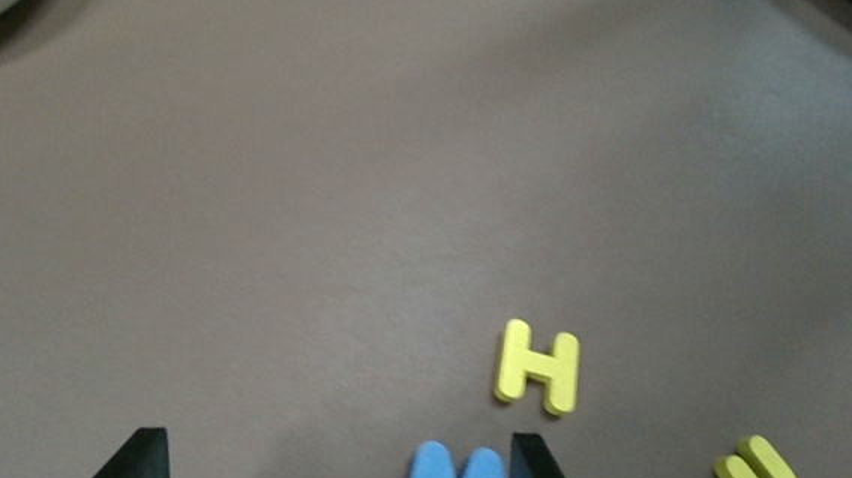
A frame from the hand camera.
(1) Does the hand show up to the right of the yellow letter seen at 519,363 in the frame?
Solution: no
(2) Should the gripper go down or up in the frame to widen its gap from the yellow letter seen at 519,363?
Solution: down
